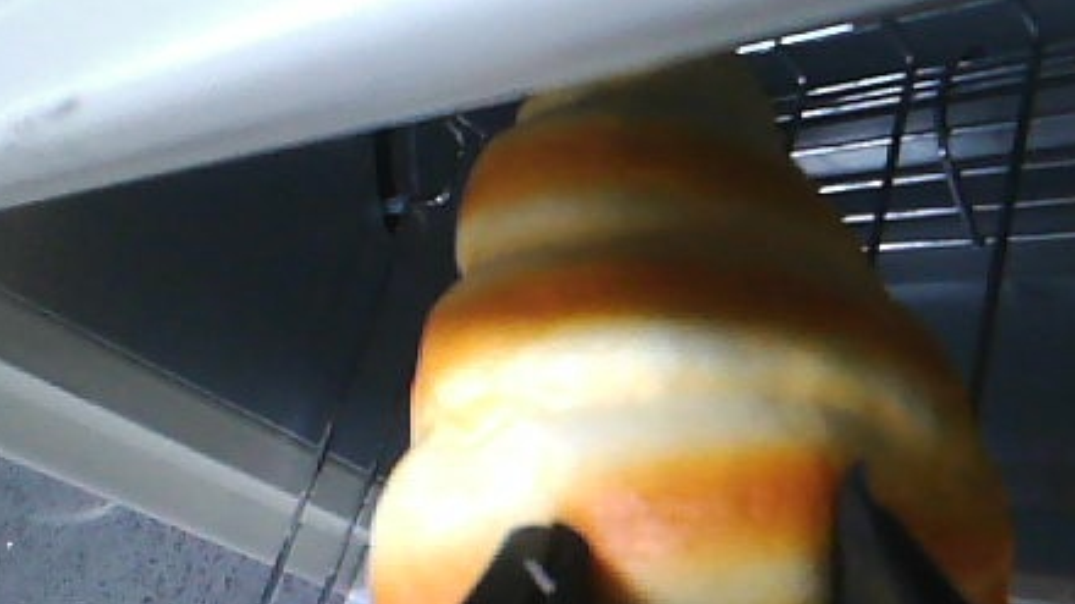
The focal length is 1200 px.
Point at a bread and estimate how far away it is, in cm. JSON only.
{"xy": [665, 358], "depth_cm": 10.4}
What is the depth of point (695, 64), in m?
0.13
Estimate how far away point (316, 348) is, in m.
0.27
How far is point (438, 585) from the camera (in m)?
0.11
